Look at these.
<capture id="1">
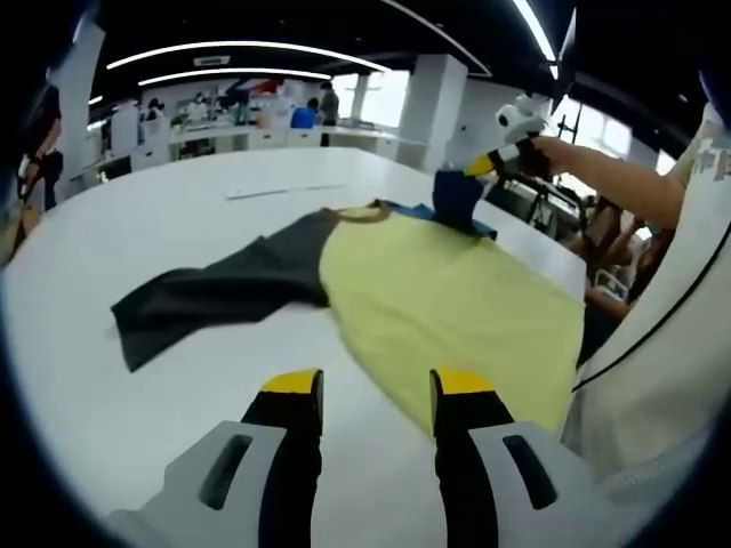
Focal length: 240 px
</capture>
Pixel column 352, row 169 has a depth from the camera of 724 millimetres.
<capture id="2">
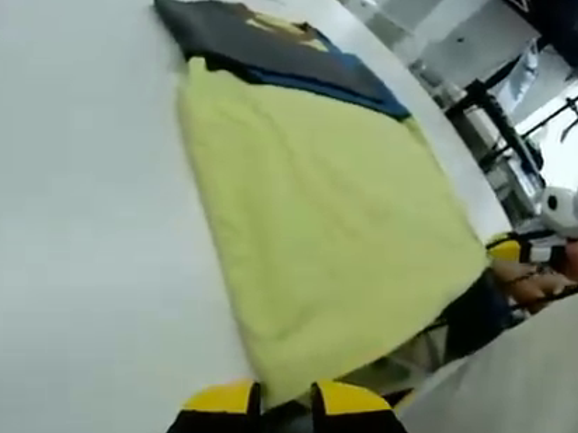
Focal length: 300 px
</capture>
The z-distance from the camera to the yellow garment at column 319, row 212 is 195 millimetres.
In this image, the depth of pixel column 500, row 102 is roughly 676 millimetres.
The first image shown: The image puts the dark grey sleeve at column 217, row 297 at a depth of 191 millimetres.
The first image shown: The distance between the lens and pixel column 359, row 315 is 223 millimetres.
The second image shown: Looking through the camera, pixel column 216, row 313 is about 127 millimetres away.
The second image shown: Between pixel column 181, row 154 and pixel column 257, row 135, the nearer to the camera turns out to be pixel column 181, row 154.
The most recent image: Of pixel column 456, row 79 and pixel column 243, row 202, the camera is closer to pixel column 243, row 202.
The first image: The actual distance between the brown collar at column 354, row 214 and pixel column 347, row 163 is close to 481 millimetres.
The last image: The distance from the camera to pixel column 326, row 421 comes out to 77 millimetres.
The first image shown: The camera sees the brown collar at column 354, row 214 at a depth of 404 millimetres.
